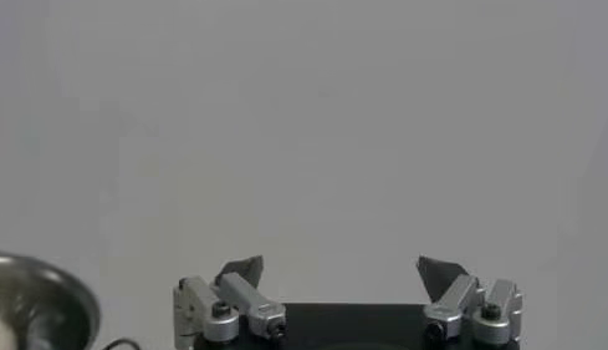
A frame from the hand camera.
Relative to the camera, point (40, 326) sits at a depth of 0.373 meters.
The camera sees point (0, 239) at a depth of 0.715 meters.
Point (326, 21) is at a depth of 0.472 meters.
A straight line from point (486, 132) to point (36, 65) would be 0.701 meters long.
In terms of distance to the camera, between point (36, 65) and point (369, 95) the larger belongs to point (36, 65).
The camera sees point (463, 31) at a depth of 0.410 meters.
